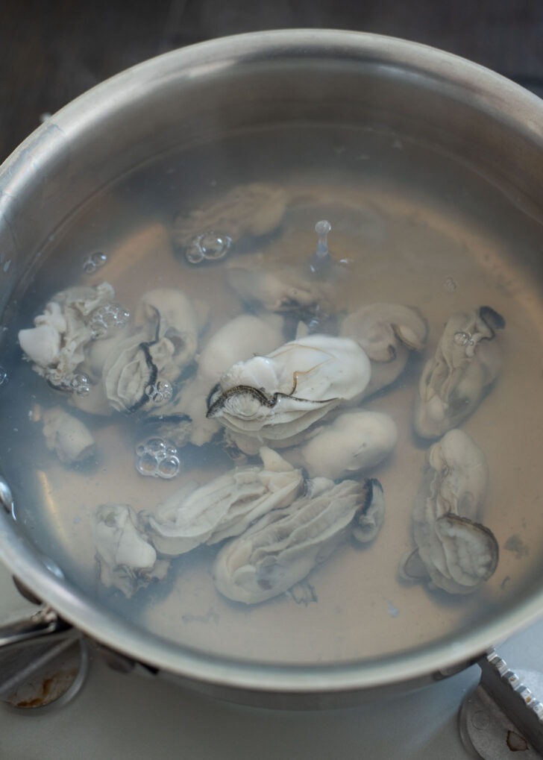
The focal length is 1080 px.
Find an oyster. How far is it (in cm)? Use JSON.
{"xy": [291, 541], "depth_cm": 36.0}
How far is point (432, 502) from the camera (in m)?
0.372
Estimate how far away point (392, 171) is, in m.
0.441
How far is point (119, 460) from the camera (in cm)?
39.2
